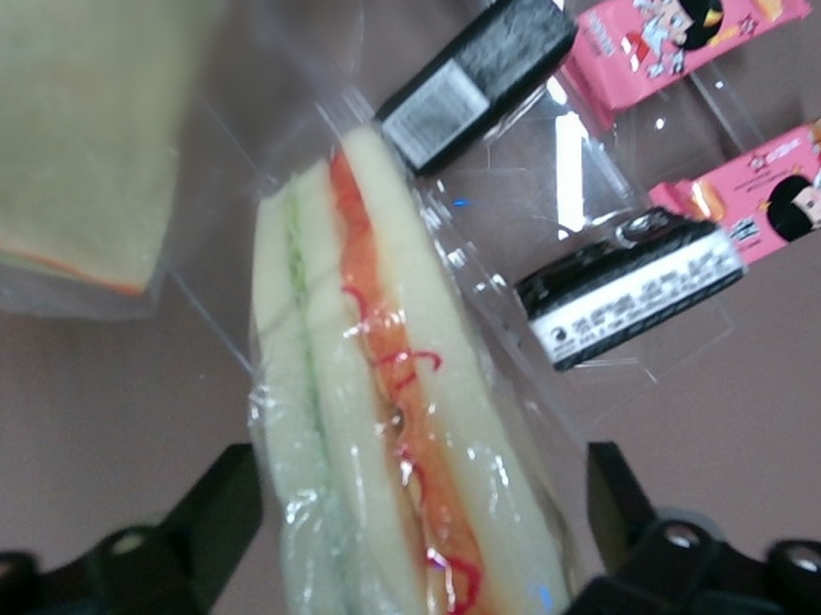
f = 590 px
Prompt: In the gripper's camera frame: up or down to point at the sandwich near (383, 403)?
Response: up

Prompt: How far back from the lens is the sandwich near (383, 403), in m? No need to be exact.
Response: 0.12 m

